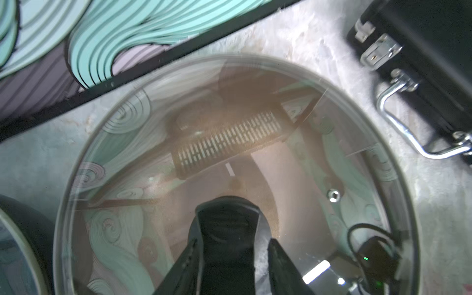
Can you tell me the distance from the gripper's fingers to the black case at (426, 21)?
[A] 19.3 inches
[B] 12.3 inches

B

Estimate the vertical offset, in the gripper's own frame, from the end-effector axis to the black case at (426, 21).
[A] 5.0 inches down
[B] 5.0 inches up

B

